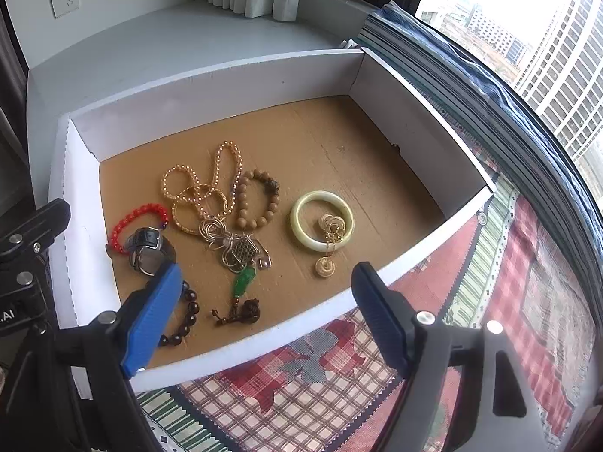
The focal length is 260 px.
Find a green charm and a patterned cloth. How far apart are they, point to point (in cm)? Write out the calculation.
Green charm: at (246, 274), depth: about 27.2 cm
Patterned cloth: at (325, 390), depth: about 21.2 cm
Gap in the image plane: about 14.5 cm
Depth gap = 27.2 - 21.2 = 6.0 cm
Distance = sqrt(gap in the image plane^2 + depth gap^2) = sqrt(14.5^2 + 6.0^2) = 15.7 cm
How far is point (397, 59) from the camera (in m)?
0.511
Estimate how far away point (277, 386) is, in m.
0.215
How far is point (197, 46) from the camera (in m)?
0.541
